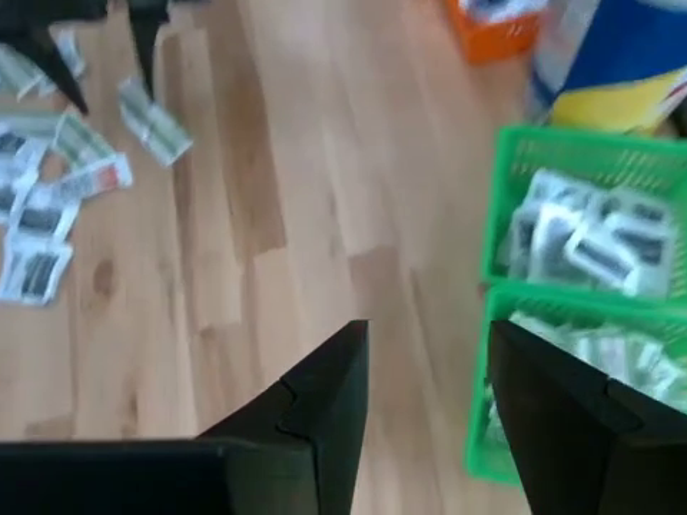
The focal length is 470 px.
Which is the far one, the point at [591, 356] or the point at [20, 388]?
point at [20, 388]

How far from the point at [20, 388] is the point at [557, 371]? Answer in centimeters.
42

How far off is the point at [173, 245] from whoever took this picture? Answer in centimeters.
39

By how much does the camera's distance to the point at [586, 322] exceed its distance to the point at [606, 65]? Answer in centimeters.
4

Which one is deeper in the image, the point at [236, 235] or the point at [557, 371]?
point at [236, 235]

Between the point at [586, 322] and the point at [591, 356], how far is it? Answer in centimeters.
3

